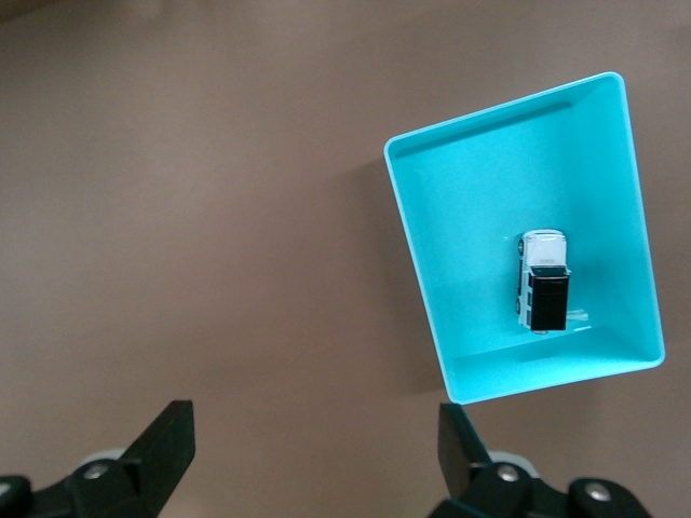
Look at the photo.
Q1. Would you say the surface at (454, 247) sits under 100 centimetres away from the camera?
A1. Yes.

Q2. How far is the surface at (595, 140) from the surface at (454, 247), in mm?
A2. Roughly 203 millimetres.

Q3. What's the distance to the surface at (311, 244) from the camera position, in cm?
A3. Roughly 57.7 centimetres.

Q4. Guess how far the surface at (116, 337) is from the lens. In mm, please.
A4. Roughly 645 millimetres.

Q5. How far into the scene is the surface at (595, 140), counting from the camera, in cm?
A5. Roughly 46.7 centimetres.

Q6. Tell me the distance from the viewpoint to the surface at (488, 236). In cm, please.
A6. Roughly 54.9 centimetres.

